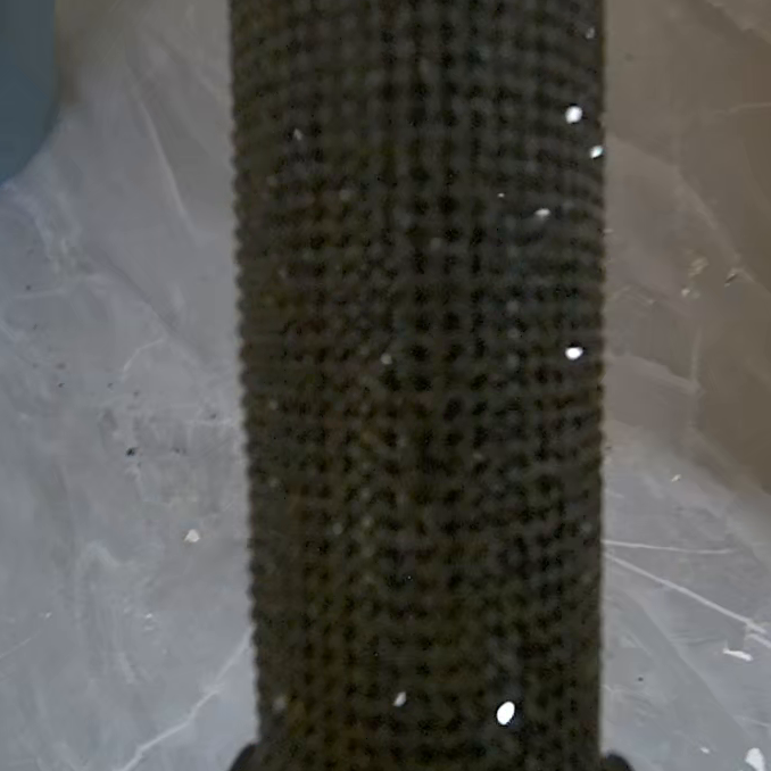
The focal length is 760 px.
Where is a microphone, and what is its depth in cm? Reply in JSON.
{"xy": [416, 317], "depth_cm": 6.3}
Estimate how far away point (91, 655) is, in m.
0.256
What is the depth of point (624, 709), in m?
0.296
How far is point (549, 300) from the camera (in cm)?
6.7
